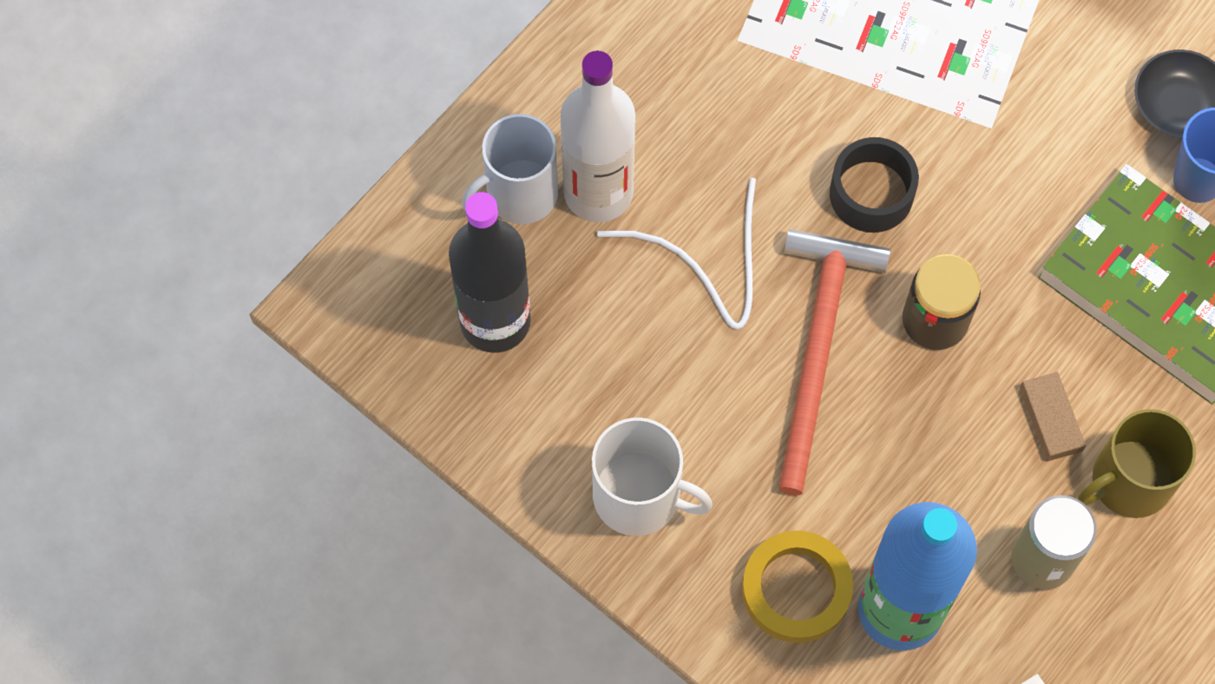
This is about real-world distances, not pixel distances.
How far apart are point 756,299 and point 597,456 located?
27.8 centimetres

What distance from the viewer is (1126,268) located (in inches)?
100.73

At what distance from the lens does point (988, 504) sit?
2501 millimetres

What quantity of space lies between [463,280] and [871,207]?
495 mm

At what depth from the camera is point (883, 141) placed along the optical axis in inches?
102.00

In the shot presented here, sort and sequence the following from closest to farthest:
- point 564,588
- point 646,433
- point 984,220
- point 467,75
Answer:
point 646,433
point 984,220
point 564,588
point 467,75

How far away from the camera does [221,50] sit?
3673 millimetres

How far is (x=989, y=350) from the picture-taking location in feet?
8.398

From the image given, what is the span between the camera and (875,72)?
2.673m

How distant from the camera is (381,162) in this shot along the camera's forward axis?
3608mm

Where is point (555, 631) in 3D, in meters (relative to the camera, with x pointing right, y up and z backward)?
(-0.072, -0.403, -3.360)

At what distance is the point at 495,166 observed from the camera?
2.609 m

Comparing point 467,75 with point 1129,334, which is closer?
point 1129,334

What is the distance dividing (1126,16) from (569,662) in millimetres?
1213

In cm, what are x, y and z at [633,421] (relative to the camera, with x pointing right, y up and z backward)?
(2.6, -7.9, -241.4)

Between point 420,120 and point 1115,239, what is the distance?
1.362 metres

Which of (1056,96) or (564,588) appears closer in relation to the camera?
(1056,96)
